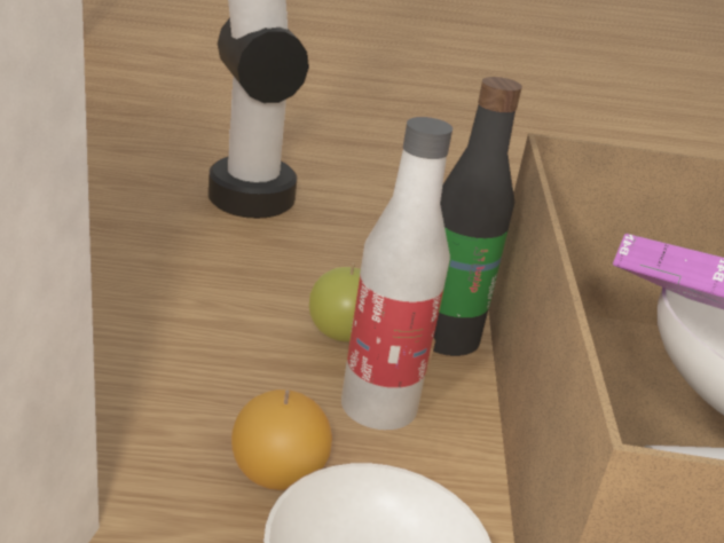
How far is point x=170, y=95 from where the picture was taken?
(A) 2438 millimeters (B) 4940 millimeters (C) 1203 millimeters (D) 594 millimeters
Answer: (C)
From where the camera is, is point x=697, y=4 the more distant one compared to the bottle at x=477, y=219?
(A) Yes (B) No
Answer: (A)
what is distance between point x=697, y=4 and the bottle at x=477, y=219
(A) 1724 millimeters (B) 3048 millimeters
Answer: (A)
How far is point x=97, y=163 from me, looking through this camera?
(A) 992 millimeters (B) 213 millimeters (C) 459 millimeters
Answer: (A)
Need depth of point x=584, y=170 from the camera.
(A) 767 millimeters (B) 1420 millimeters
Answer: (A)
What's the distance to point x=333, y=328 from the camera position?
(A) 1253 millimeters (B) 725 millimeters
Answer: (B)
